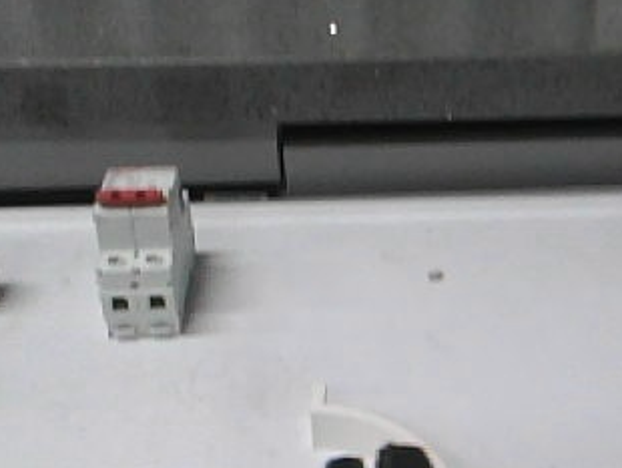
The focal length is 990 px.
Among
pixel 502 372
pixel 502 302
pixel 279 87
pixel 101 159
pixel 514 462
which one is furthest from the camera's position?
pixel 101 159

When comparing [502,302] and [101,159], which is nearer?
[502,302]

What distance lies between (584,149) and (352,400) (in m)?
0.242

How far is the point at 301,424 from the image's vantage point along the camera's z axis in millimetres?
433

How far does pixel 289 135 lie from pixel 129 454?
236 millimetres

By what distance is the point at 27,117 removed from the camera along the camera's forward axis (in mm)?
564

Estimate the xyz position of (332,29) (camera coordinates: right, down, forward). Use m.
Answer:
(0.013, -0.120, 0.582)

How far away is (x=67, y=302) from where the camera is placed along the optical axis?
20.45 inches

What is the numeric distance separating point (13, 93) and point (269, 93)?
0.140 meters

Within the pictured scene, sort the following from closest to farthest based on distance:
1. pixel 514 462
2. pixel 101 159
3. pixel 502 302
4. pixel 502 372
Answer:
1. pixel 514 462
2. pixel 502 372
3. pixel 502 302
4. pixel 101 159

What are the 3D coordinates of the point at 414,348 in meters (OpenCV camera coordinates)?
(0.050, 0.055, 0.474)

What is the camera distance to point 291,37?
0.573m

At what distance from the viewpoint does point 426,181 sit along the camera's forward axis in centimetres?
60.3

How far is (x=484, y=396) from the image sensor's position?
1.449ft

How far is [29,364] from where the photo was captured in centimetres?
47.7

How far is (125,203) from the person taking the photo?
47.0 centimetres

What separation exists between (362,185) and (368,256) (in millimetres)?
73

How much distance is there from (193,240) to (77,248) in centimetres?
7.4

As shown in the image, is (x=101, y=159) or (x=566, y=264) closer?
(x=566, y=264)

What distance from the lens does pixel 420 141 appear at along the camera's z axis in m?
0.590

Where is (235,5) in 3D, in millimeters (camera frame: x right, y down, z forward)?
(-47, -143, 625)

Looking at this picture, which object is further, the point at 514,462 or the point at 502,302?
the point at 502,302

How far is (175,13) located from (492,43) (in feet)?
0.640
